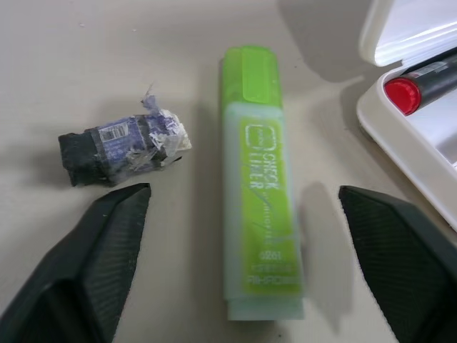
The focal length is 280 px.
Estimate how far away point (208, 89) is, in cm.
13.2
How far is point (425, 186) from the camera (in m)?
0.111
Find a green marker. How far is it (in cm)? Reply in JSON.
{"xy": [262, 260], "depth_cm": 8.4}
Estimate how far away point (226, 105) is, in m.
0.112
